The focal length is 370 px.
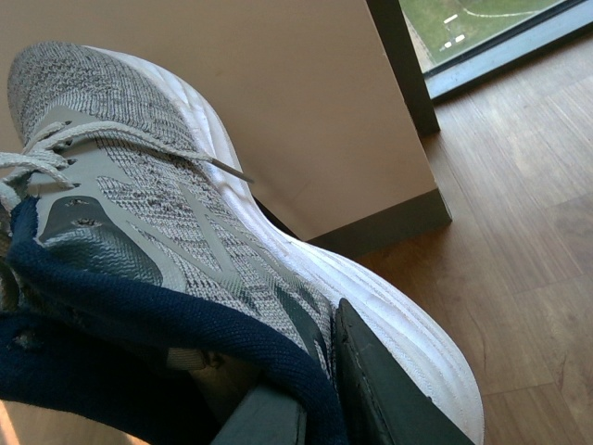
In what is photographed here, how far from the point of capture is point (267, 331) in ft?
0.219

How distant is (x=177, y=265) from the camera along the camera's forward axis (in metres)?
0.076

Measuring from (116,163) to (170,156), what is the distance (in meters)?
0.025

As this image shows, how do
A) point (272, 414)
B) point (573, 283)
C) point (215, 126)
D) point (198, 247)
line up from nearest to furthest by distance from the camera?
point (272, 414) → point (198, 247) → point (215, 126) → point (573, 283)

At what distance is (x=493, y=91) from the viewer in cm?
75.5

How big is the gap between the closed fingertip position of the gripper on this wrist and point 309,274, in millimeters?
26

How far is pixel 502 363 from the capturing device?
54.8cm

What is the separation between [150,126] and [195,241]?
0.071m

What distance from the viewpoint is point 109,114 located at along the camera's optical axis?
0.443ft

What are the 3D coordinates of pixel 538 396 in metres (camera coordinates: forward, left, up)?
(0.515, -0.342, -0.239)

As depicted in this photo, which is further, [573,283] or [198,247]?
[573,283]

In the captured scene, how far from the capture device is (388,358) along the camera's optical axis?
0.248 feet

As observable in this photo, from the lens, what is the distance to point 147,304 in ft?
0.209

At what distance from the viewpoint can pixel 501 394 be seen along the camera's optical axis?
1.751ft

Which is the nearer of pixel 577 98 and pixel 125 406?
pixel 125 406

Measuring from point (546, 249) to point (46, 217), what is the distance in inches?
26.71

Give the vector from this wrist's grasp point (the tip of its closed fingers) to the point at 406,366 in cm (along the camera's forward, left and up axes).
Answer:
(1.5, -2.7, -2.1)

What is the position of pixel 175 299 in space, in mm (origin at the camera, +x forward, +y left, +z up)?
(64, 21, -13)

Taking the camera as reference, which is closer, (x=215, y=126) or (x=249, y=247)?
(x=249, y=247)

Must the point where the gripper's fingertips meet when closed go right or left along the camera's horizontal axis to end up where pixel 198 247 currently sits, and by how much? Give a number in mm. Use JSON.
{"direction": "left", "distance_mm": 31}

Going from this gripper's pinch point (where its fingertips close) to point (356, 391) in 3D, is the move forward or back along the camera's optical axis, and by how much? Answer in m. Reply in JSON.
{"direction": "back", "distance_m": 0.026}

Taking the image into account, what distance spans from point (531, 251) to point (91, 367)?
65.8cm

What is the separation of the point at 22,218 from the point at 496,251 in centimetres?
66.6

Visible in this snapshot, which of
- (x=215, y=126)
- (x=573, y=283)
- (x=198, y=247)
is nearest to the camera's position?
(x=198, y=247)

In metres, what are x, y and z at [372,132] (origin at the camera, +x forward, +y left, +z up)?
(0.477, -0.097, 0.123)

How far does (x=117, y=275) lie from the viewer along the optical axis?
0.227 ft

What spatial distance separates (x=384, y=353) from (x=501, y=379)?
580 mm
